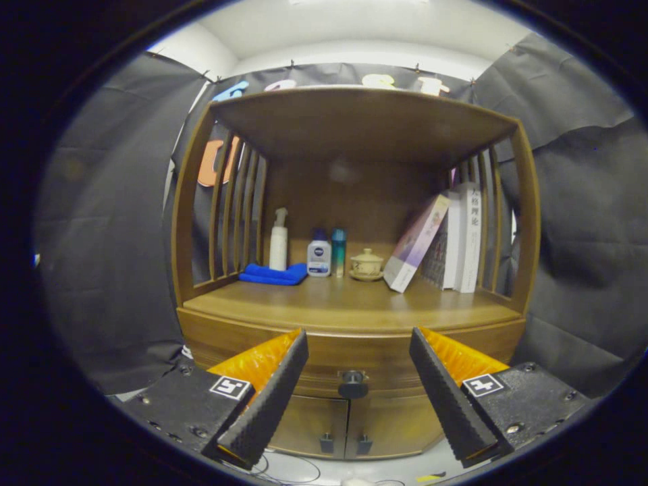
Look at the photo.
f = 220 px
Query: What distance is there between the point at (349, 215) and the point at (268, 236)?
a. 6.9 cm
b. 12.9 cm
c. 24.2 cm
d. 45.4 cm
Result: c.
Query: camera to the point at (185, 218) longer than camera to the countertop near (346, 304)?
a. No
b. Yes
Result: a.
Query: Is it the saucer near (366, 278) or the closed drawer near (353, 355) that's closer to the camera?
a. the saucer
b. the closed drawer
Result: b.
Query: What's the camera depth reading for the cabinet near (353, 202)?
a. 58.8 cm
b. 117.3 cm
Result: a.
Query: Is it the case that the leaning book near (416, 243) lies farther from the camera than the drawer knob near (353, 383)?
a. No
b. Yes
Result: b.
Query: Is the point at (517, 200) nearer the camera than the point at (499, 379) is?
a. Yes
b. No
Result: b.
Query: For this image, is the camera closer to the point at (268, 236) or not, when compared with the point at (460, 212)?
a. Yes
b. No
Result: b.
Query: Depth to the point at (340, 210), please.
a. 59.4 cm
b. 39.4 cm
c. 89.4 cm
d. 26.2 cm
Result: a.
